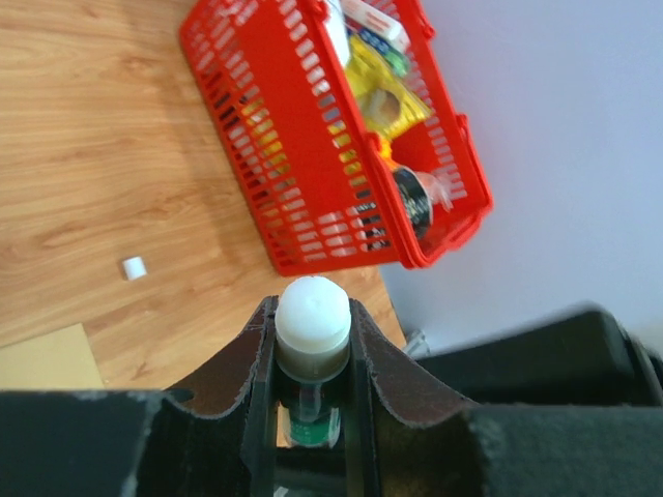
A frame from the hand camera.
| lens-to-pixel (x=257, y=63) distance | 544mm |
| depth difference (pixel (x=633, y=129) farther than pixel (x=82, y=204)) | 191mm |
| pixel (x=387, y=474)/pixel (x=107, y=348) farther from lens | Pixel (x=107, y=348) |
